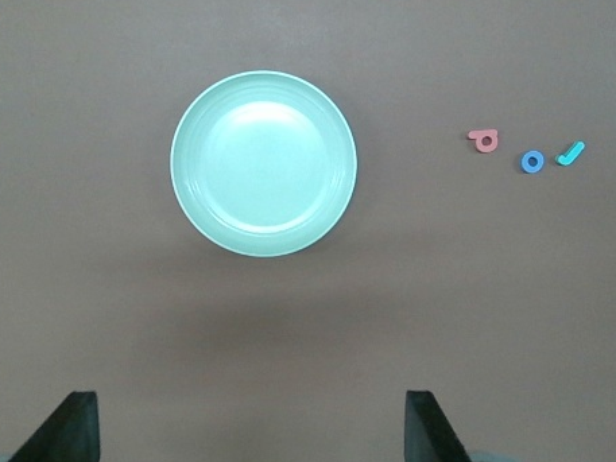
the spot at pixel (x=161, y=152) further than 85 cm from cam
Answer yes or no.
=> no
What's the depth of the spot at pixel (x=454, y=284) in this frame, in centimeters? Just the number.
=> 61.4
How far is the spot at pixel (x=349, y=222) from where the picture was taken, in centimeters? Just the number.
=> 59.3
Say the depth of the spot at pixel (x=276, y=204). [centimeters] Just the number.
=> 57.8
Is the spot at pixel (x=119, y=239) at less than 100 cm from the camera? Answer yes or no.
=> yes
